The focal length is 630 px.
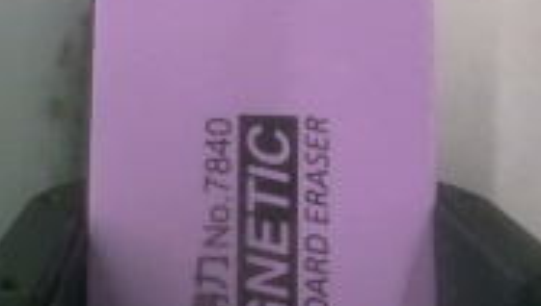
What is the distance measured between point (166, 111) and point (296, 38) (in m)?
0.020

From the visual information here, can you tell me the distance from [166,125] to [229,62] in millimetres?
12

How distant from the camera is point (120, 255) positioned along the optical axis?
0.251 feet

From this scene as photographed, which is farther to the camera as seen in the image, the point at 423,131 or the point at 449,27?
the point at 449,27

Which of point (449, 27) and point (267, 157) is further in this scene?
point (449, 27)

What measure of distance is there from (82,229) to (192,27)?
3.0cm

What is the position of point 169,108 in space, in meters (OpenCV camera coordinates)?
(-0.013, -0.006, 0.080)

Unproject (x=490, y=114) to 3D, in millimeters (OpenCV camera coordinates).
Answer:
(51, -9, 157)

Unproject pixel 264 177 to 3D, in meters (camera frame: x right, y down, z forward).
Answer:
(-0.001, 0.003, 0.080)

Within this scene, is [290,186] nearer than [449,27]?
Yes

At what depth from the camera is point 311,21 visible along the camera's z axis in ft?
0.279

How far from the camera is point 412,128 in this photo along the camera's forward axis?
0.280 ft

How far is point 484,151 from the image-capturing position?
153 mm

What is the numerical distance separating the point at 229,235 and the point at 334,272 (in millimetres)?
14

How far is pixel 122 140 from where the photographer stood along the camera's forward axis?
0.079 metres

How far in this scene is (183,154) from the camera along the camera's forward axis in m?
0.080

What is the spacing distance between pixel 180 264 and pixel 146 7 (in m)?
0.034

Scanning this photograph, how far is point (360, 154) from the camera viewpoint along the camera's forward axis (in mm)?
83

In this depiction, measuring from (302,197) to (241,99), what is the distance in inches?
0.58

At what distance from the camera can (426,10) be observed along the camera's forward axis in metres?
0.088

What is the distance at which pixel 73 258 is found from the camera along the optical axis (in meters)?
0.072
